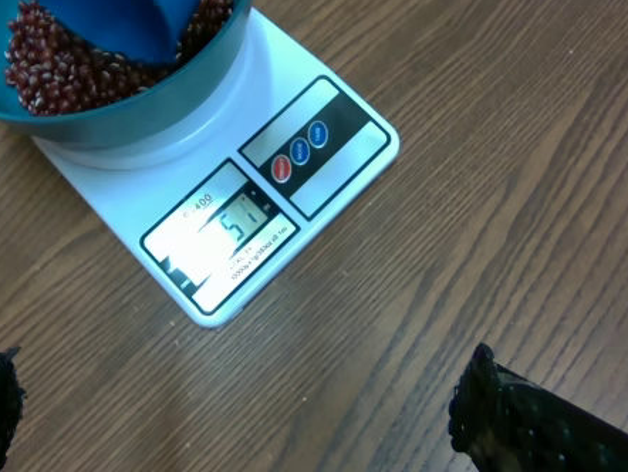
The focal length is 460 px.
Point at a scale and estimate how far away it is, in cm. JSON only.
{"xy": [213, 195], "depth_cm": 25.0}
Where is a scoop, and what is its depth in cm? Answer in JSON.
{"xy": [122, 2], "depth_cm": 19.5}
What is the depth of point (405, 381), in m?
0.233
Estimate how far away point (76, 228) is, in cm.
27.3
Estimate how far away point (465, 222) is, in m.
0.254
